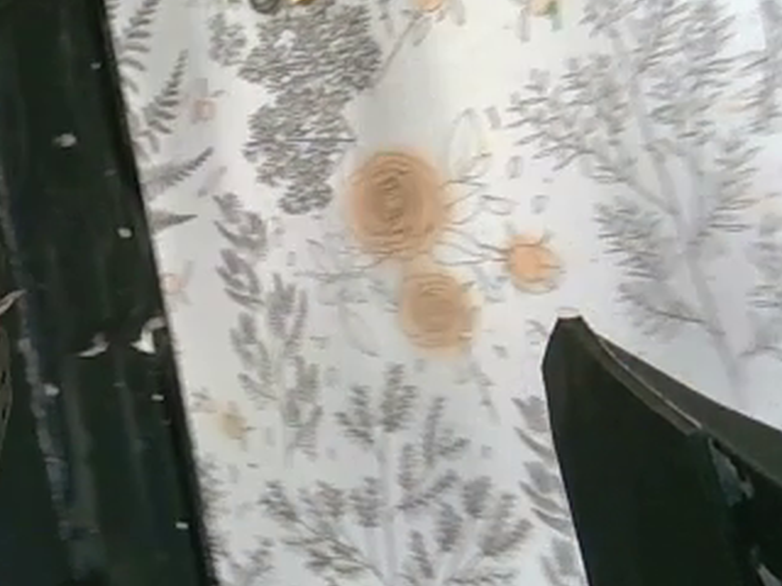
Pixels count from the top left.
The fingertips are 200 millimeters off the work surface.
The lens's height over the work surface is 330 millimeters.
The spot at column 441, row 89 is 0 millimeters above the work surface.
